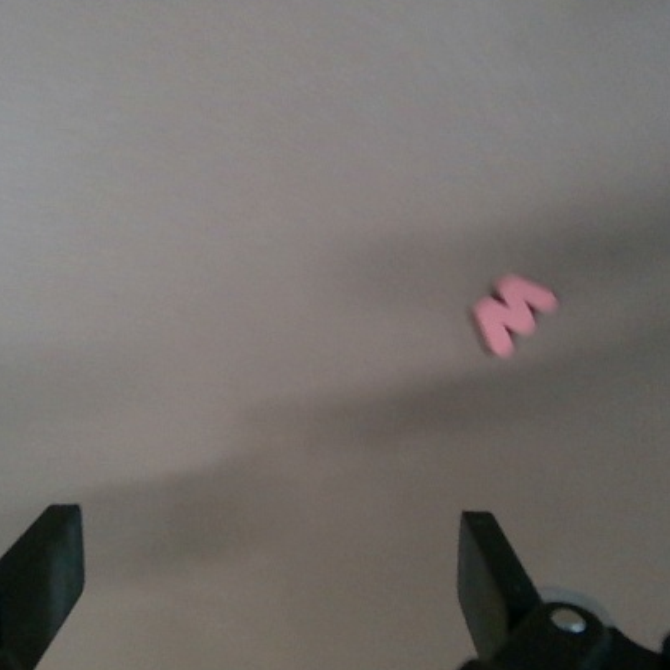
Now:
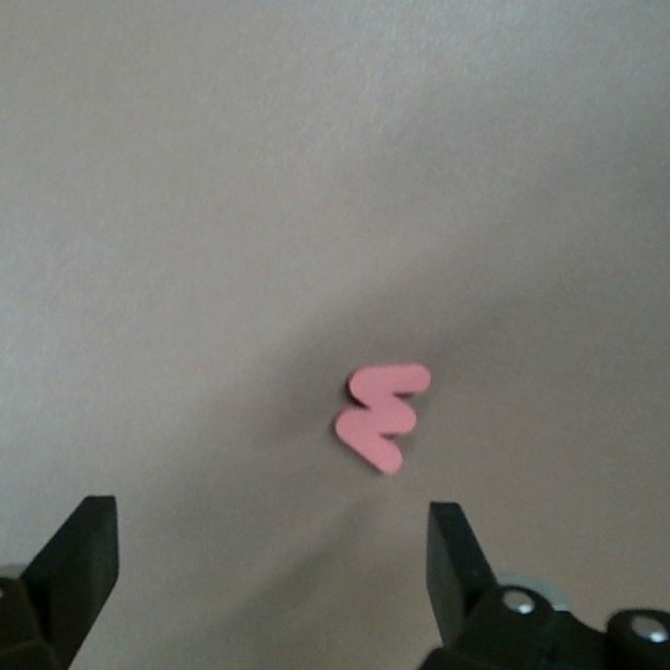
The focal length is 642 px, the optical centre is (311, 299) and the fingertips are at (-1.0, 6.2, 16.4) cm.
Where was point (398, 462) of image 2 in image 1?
[512, 353]
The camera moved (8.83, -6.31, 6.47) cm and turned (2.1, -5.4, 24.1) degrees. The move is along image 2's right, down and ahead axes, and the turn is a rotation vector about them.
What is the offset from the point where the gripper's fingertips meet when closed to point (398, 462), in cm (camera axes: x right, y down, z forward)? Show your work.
Match in image 1: (512, 353)
Lens distortion: small
Corrected for the turn = (512, 353) rotated by (-2.1, 5.4, -24.1) degrees = (589, 275)
Shift in x = 589 - 398 = 191 px
Pixels from centre = 589 - 311 = 278 px
Depth = (focal length · move right - pixels from centre · move ahead) / shift = (642 · 8.83 - 278 · 6.47) / 191 = (5668.86 - 1798.66) / 191 = 3870.2 / 191 = 20.3 cm
Right of the camera = (x - centre x) · depth / focal length = (398 - 311) · 20.3 / 642 = 2.8 cm
Down from the camera = (y - centre y) · depth / focal length = (462 - 299) · 20.3 / 642 = 5.2 cm
Offset = (right, down, depth) - fingertips = (2.8, 5.2, 20.3) - (-1.0, 6.2, 16.4) = (3.8, -1.0, 3.9) cm
Between the fingers? no
